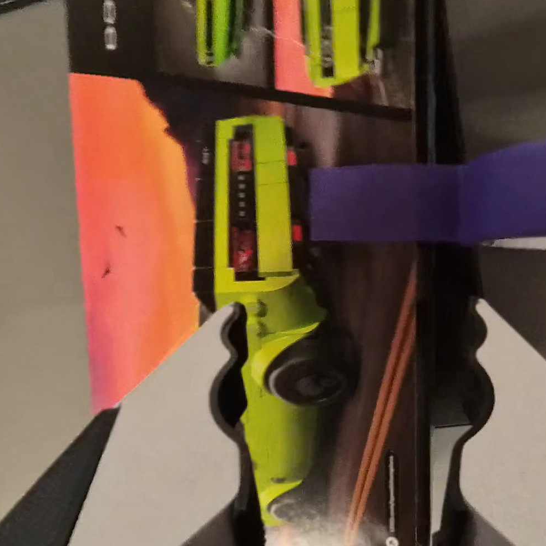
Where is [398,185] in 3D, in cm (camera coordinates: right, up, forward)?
(4.6, 3.0, 15.8)

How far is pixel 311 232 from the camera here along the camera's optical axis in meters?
0.17

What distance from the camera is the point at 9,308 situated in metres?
0.35

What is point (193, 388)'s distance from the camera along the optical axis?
0.321 feet

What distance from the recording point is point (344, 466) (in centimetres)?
15.6

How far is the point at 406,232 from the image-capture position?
15.5 cm

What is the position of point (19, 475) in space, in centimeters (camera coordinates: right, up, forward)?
(-17.1, -14.6, 33.7)

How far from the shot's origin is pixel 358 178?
6.42 inches

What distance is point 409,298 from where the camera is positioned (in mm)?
154

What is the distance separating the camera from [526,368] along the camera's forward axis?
0.09m

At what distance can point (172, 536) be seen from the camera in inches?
2.57
